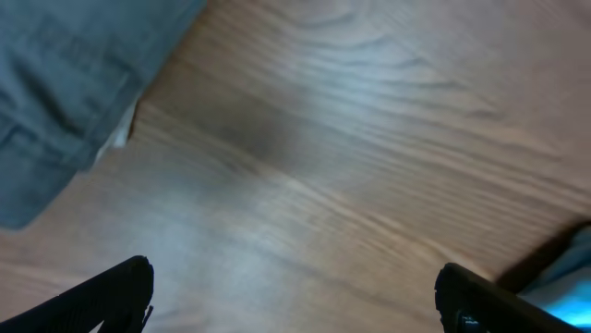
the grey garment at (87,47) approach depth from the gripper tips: 7.1 centimeters
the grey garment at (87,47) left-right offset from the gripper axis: 9.3 centimeters to the left
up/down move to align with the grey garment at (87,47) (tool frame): 6.2 centimeters up
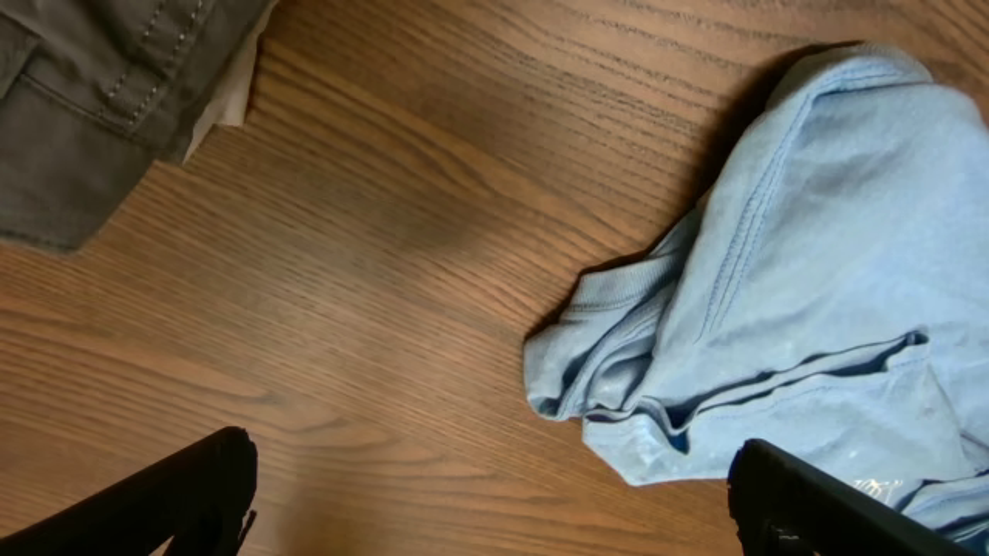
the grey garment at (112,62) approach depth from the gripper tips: 5.8 centimeters
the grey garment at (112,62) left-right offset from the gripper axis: 9.1 centimeters to the left
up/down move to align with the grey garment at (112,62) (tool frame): 6.7 centimeters up
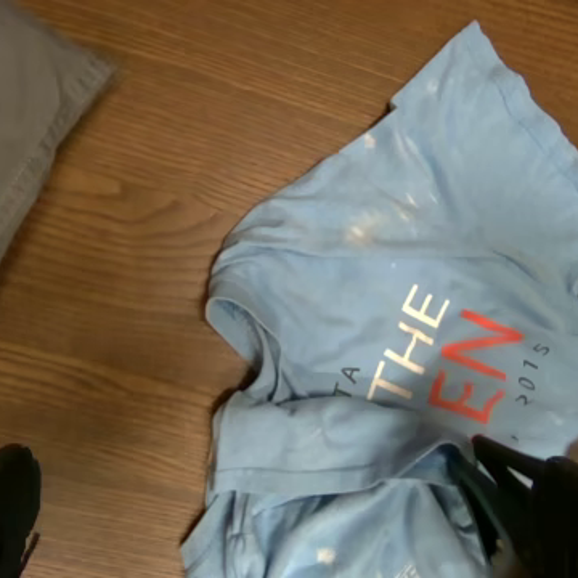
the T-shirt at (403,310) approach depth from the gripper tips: 26.9 centimeters
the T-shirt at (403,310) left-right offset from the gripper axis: 8.4 centimeters to the right
